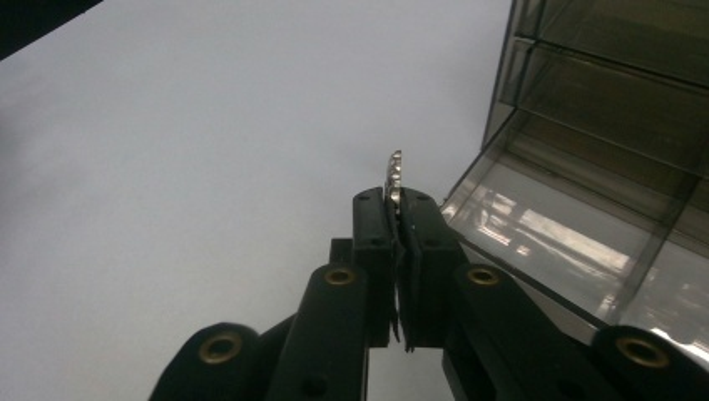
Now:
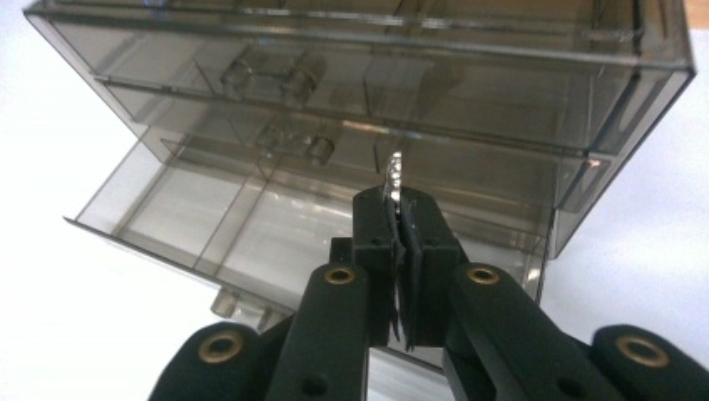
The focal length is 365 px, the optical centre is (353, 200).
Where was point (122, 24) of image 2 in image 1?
out of view
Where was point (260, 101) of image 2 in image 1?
out of view
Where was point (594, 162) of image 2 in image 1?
out of view
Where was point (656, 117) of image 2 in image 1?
out of view
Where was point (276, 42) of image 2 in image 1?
out of view
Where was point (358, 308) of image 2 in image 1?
on the gripper
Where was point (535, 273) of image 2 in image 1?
out of view
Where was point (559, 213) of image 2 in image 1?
out of view
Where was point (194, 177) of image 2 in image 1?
[529, 184]
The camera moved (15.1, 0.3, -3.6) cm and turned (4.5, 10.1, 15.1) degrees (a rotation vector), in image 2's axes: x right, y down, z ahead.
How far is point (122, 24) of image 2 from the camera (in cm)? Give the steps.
In image 1: out of view, so can't triangulate
Depth by eye ≈ 14.2 cm
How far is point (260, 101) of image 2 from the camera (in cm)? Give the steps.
In image 1: out of view, so can't triangulate
Depth by eye ≈ 14.8 cm
